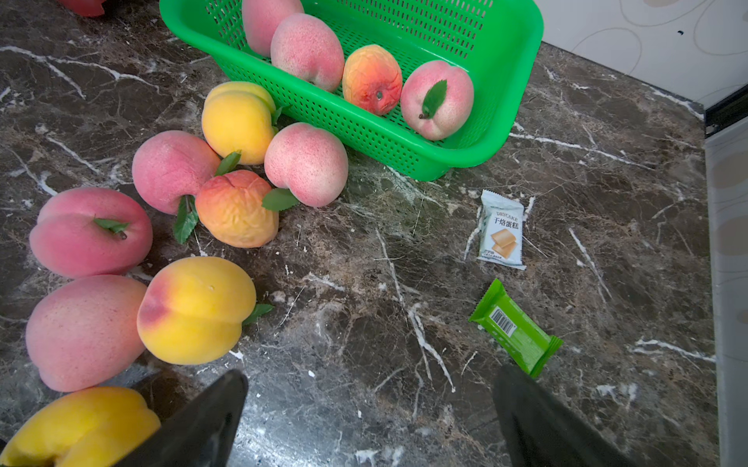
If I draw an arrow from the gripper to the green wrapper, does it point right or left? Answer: Right.
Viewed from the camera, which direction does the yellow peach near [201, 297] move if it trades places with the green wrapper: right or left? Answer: Right.
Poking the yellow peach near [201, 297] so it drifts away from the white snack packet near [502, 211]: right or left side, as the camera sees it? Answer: Right.
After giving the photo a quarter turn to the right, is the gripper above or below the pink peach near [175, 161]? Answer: Below.
